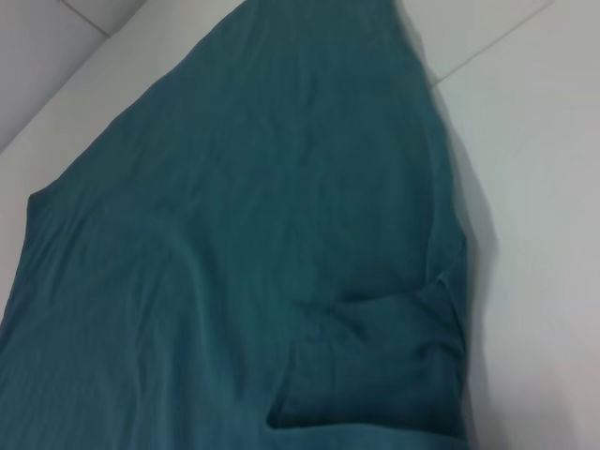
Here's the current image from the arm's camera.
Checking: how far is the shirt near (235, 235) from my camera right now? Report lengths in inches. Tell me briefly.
From the viewpoint of this photo, the shirt near (235, 235) is 15.3 inches away.
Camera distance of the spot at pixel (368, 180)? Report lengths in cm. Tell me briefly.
The estimated depth of the spot at pixel (368, 180) from the camera is 32.1 centimeters.
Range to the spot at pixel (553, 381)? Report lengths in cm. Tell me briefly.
Measured from the camera, the spot at pixel (553, 381) is 20.6 centimeters away.
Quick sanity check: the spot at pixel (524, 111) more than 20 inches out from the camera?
no
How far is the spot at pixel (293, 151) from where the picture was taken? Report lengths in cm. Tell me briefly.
The camera sees the spot at pixel (293, 151) at a depth of 39.0 centimeters.
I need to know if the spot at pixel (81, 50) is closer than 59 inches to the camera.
yes
